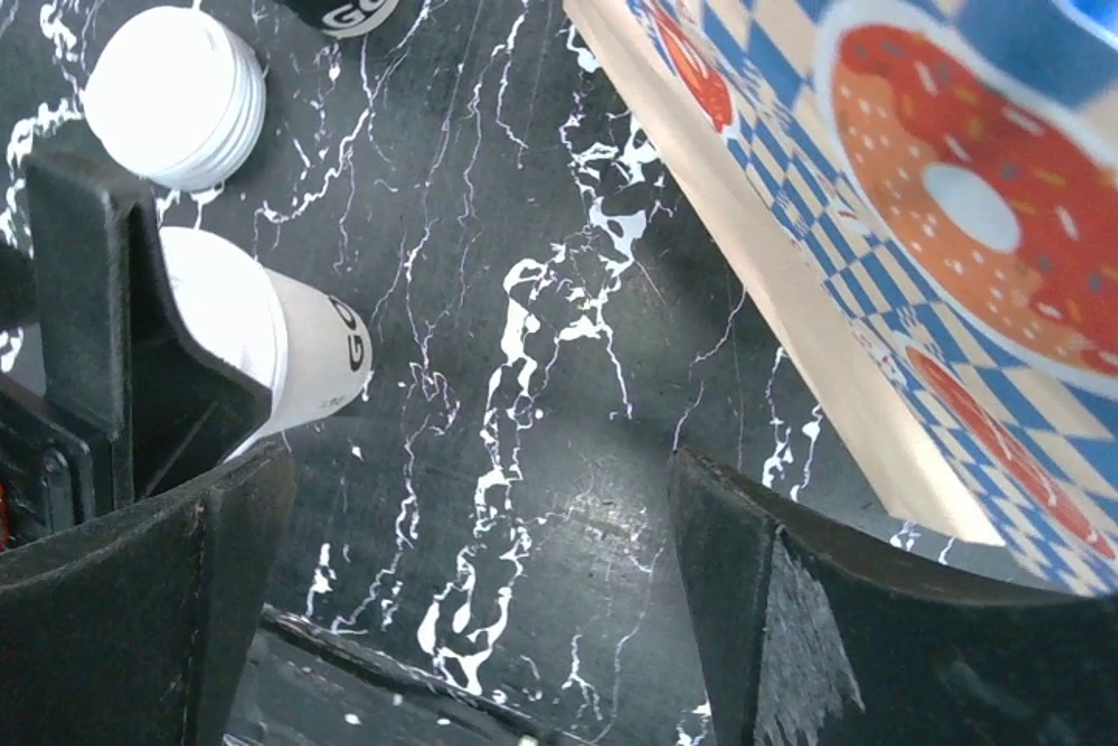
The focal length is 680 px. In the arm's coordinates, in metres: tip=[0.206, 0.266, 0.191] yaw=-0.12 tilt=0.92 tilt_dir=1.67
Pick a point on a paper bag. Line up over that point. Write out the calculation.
Paper bag: at (1000, 233)
Going straight down, the gripper lands at: (593, 421)
Gap right in the picture ≈ 0.080 m
Gap up in the picture ≈ 0.032 m
Picture right, in the arm's axes = (cos(yaw), sin(yaw)) = (cos(-0.12), sin(-0.12)) = (0.993, -0.120)
Picture up, in the arm's axes = (-sin(yaw), cos(yaw)) = (0.120, 0.993)
Move = gap right × picture right + gap up × picture up = 0.080 × (0.993, -0.120) + 0.032 × (0.120, 0.993) = (0.083, 0.022) m
New position = tip + move = (0.206, 0.266) + (0.083, 0.022) = (0.289, 0.288) m
Length of the move = √(0.083² + 0.022²) = 0.086 m
Lined up before the move (within 0.02 m)? 0.086 ≥ 0.02, so no
